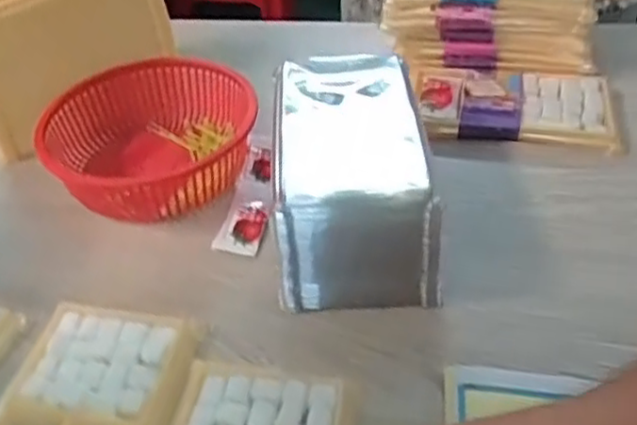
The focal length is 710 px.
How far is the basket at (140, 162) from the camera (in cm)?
46.2
